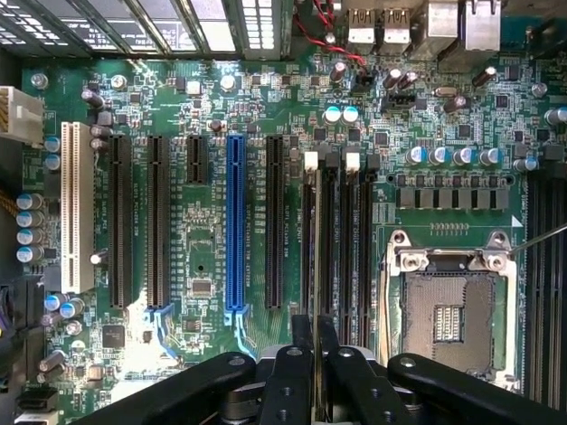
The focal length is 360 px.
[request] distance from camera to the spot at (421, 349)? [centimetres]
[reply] ~19.1 cm
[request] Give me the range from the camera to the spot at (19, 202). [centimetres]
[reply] ~18.0 cm
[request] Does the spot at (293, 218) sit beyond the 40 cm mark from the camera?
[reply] no
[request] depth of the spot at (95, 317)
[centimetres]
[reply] ~19.1 cm
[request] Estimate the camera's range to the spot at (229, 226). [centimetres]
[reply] ~18.2 cm
